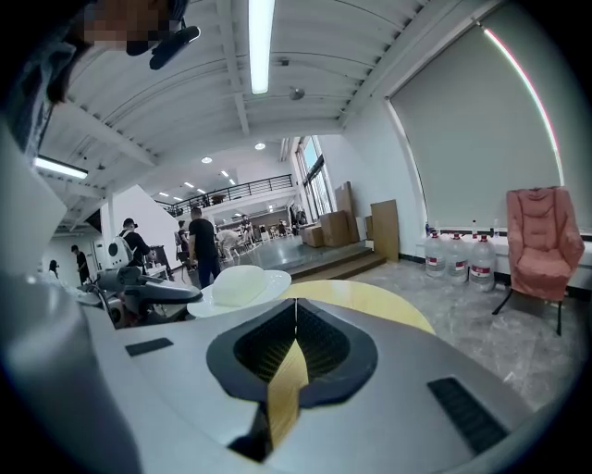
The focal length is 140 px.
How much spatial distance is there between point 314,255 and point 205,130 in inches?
114.04

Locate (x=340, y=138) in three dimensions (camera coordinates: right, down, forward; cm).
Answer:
(93.4, -201.8, 262.3)

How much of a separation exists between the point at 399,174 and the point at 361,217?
1197mm

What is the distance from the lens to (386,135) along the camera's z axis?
5.298 feet

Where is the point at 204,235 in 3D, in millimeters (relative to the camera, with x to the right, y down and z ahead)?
(-1425, 50, 1942)

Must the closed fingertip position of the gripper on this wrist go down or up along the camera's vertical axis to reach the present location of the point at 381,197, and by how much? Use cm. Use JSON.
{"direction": "up", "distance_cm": 62.9}

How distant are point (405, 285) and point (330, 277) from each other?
979mm

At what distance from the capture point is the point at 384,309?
0.981ft

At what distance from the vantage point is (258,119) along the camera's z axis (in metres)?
1.958

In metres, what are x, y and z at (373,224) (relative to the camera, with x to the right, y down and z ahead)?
(1.385, -0.144, 2.385)

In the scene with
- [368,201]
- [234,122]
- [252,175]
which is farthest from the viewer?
[252,175]

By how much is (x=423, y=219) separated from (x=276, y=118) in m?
2.780

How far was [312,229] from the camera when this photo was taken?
3.131 metres

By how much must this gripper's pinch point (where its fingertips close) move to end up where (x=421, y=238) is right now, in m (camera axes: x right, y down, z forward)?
(1.681, 0.028, 1.430)

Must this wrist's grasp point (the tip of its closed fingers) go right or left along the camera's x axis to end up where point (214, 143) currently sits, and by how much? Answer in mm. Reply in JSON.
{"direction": "left", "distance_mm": 1445}

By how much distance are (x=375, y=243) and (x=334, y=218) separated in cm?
91.6

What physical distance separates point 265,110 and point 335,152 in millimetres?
1824

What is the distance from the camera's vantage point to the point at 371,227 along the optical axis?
246.9 cm

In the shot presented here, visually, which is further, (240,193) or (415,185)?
(240,193)

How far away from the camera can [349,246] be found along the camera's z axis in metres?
2.560

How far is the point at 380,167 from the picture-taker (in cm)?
192.7

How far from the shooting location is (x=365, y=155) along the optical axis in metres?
2.148

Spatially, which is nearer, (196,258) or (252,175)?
(196,258)

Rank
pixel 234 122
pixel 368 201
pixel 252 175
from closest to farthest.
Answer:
1. pixel 234 122
2. pixel 368 201
3. pixel 252 175

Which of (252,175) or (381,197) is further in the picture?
(252,175)

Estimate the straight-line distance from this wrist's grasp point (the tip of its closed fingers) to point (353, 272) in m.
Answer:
2.146

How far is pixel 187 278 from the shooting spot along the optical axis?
9.309 ft
